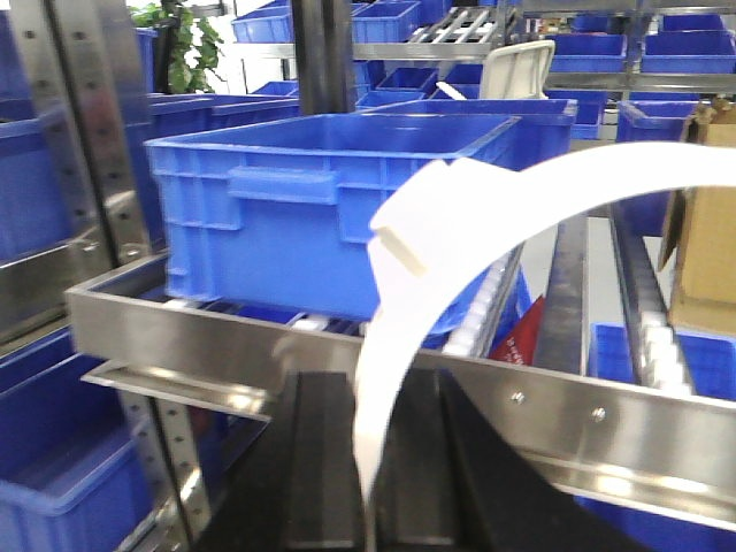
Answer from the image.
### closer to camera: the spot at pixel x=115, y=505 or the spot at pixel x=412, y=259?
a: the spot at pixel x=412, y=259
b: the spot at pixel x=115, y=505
a

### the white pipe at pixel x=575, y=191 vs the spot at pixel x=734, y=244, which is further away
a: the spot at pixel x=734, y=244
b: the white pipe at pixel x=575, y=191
a

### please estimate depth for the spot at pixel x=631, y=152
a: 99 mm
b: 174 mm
a

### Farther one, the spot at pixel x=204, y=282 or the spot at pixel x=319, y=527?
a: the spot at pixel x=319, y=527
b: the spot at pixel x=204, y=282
b

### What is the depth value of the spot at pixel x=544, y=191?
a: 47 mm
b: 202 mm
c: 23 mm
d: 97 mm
d

